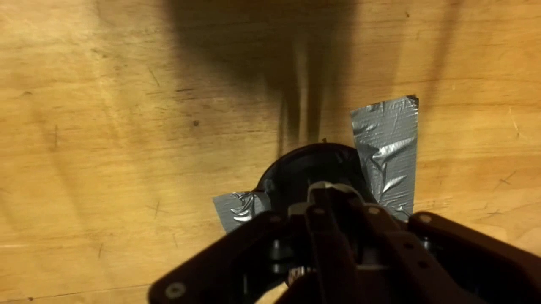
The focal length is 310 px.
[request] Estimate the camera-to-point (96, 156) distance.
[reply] 216 millimeters.
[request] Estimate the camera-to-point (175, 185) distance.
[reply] 237 millimeters.
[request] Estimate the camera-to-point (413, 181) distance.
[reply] 258 millimeters.
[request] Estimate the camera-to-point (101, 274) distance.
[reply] 280 millimeters.
